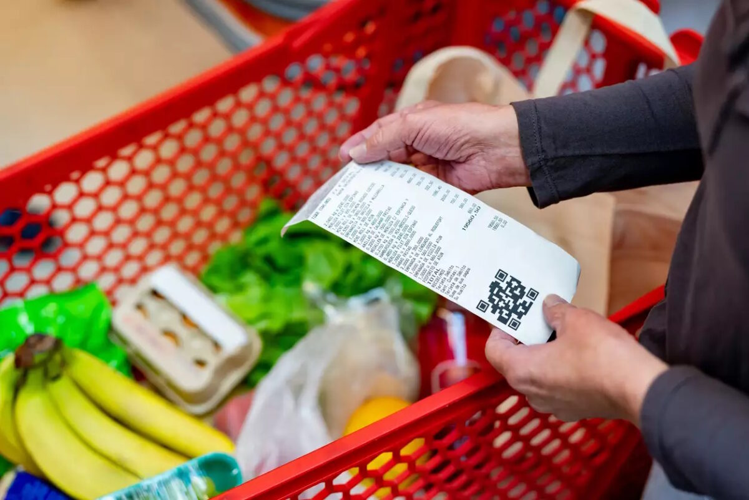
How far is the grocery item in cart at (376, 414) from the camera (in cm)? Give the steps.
Edge pixels: (385, 396), (385, 496)
Physical size ~ 11.2 cm
Size in pixels = 496 - 396 = 100 px
Focal length ~ 650 px
Depth = focal length * physical size / size in pixels = 650 * 11.2 / 100 = 72.8 cm
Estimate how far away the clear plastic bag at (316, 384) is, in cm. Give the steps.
Edge pixels: (235, 450), (415, 357)
Physical size ~ 22.6 cm
Size in pixels = sqrt((415 - 235)**2 + (450 - 357)**2) = 203 px
Depth = focal length * physical size / size in pixels = 650 * 22.6 / 203 = 72.4 cm
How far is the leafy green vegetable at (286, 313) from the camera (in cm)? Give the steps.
Edge pixels: (240, 237), (414, 338)
Physical size ~ 26.8 cm
Size in pixels = sqrt((414 - 240)**2 + (338 - 237)**2) = 201 px
Depth = focal length * physical size / size in pixels = 650 * 26.8 / 201 = 86.7 cm
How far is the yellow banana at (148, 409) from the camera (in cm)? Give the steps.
Edge pixels: (64, 352), (233, 453)
Physical size ~ 20.0 cm
Size in pixels = sqrt((233 - 64)**2 + (453 - 352)**2) = 197 px
Depth = focal length * physical size / size in pixels = 650 * 20.0 / 197 = 66.0 cm
